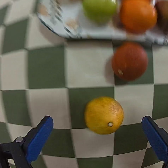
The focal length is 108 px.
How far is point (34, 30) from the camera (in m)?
0.157
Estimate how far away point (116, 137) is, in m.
0.187
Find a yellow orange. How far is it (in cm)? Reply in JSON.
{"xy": [104, 115], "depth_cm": 13.9}
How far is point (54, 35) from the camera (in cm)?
16.2
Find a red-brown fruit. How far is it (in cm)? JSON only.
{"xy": [129, 61], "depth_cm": 12.8}
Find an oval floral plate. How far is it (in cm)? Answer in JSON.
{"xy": [64, 28], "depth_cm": 15.2}
